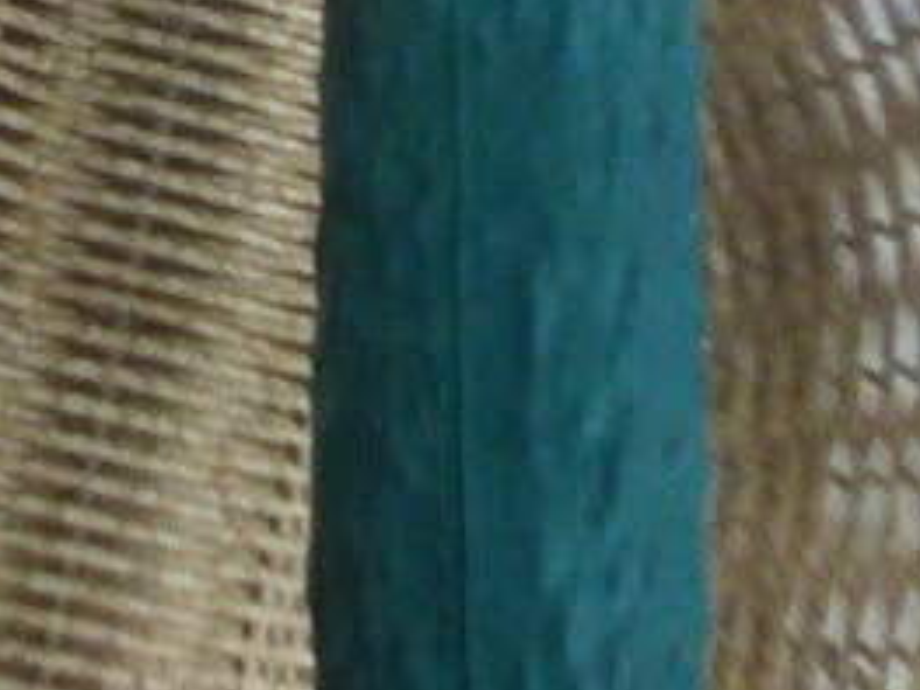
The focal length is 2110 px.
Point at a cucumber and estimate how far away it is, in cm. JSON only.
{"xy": [508, 390], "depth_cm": 15.6}
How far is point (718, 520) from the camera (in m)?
0.290
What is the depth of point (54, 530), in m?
0.295
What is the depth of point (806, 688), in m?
0.278
